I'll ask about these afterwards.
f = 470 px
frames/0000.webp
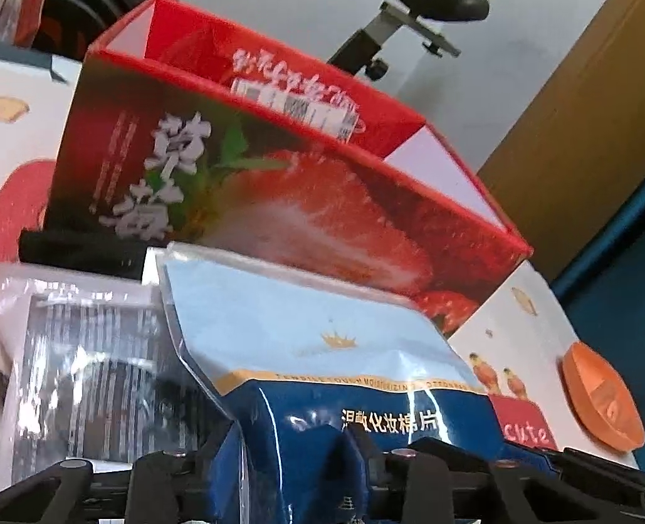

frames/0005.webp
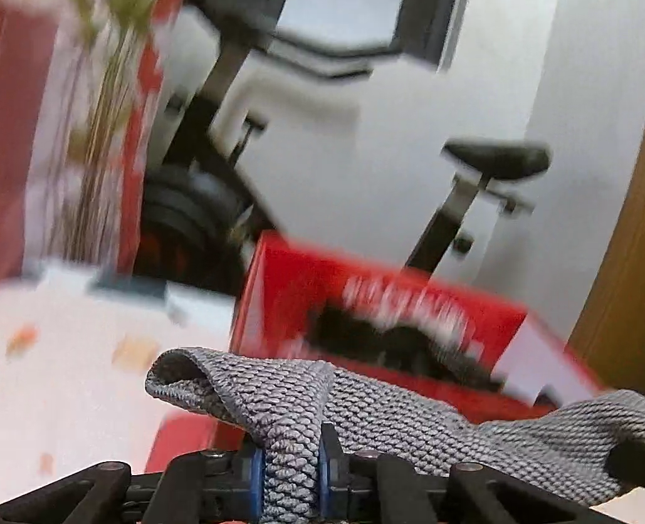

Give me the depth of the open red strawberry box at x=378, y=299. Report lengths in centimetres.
46.3 cm
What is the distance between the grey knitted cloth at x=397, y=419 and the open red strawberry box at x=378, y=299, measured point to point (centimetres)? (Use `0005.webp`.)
31.8 cm
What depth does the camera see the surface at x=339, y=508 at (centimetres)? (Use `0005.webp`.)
8.7 cm
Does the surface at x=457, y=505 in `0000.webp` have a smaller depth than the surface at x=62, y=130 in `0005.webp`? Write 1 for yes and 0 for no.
1
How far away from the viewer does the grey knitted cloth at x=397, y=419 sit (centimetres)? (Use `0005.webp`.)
14.6 cm
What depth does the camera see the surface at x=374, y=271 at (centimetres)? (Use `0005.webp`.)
45.5 cm
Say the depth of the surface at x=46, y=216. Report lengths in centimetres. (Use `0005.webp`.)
52.4 cm
